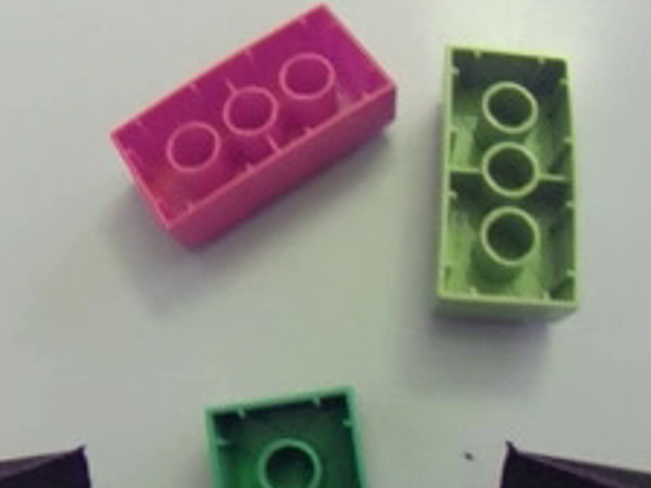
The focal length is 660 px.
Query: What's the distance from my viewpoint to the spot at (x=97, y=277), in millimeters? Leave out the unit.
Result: 168
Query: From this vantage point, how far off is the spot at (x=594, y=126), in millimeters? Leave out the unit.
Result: 170
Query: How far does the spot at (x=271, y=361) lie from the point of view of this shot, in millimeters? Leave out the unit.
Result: 158
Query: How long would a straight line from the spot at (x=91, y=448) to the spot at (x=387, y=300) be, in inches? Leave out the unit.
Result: 3
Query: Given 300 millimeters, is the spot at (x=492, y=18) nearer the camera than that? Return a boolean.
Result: True
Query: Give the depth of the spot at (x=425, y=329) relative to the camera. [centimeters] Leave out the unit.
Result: 16
